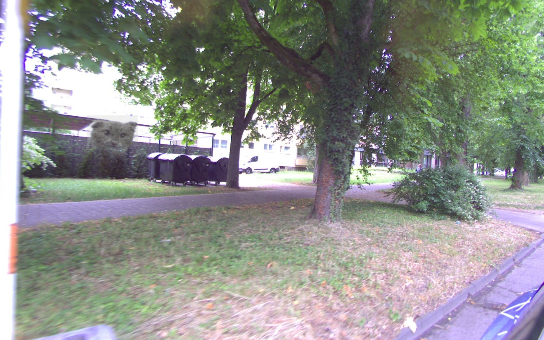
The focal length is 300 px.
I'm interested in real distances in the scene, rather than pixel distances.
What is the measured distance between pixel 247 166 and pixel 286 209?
20903mm

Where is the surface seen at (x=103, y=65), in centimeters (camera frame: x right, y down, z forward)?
(-166, -99, 291)

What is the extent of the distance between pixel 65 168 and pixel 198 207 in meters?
10.1

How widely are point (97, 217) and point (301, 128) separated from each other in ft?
26.7

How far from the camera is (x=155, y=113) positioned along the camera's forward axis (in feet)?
42.3

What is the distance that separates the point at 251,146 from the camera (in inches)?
1368

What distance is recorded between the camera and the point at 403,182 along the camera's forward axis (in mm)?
9089

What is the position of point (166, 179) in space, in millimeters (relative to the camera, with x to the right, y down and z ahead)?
(-4798, 408, 13499)

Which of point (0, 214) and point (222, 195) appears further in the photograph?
point (222, 195)

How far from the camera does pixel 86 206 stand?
7156 millimetres

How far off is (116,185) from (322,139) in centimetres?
951

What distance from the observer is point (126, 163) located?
15.7 meters

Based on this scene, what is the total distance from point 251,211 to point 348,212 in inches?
98.1

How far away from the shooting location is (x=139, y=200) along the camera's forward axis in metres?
8.48

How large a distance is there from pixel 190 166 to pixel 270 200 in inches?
217

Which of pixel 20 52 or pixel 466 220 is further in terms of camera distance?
pixel 466 220

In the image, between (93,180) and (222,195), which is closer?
(222,195)

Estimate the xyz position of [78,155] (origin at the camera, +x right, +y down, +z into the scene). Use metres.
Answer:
(-9.33, -0.67, 14.28)

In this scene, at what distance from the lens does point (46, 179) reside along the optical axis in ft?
42.0

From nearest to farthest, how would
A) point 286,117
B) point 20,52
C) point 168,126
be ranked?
point 20,52, point 286,117, point 168,126

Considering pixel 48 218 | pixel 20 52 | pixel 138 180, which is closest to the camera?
pixel 20 52

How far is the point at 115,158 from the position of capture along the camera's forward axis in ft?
49.9

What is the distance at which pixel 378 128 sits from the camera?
7345 mm
